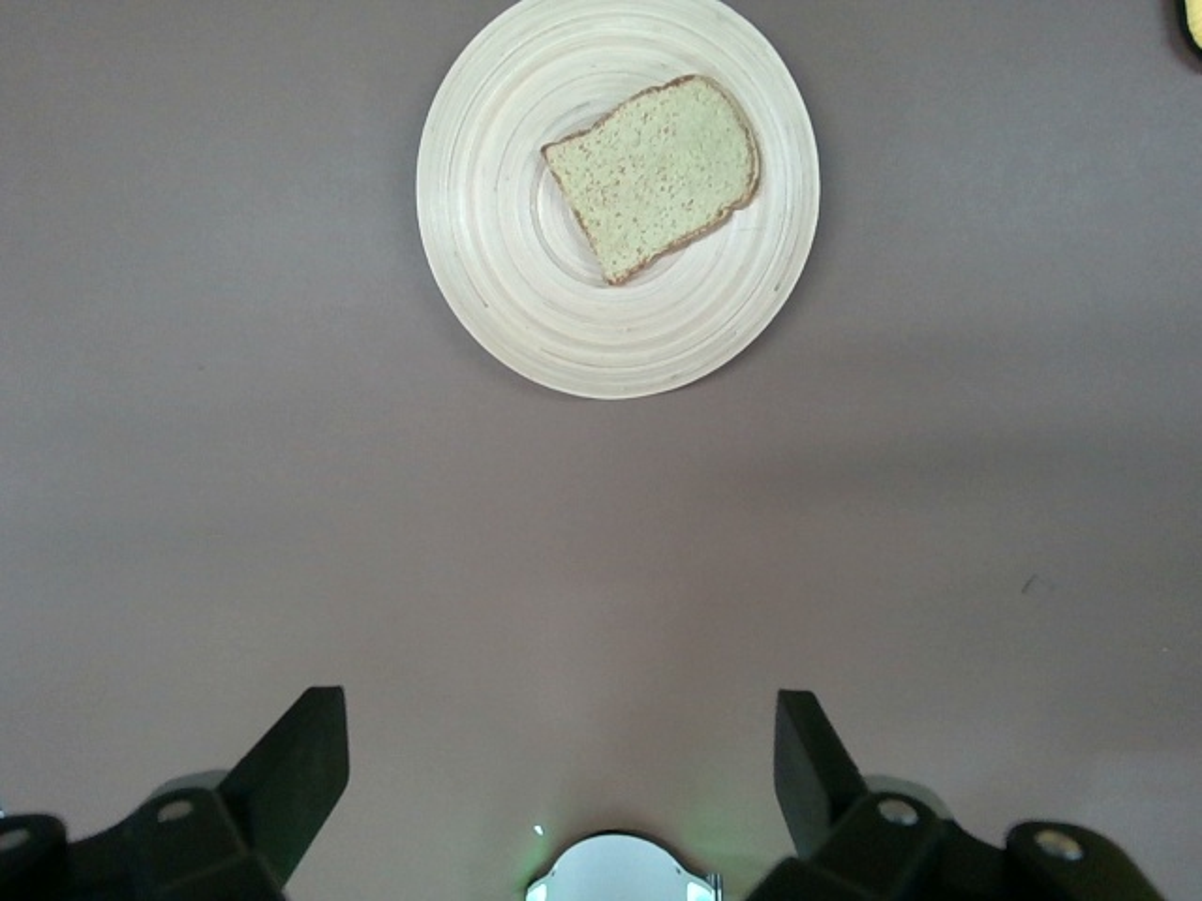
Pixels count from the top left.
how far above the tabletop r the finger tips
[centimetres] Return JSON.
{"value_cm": 46.5}
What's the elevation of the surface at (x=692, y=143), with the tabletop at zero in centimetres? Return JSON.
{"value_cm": 2.7}
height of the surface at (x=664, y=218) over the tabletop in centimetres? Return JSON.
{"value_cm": 2.3}
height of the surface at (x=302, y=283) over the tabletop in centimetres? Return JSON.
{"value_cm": 0.0}
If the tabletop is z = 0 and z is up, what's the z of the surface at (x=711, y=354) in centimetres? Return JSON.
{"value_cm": 2.1}
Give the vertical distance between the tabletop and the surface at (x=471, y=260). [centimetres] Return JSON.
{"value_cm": 1.7}
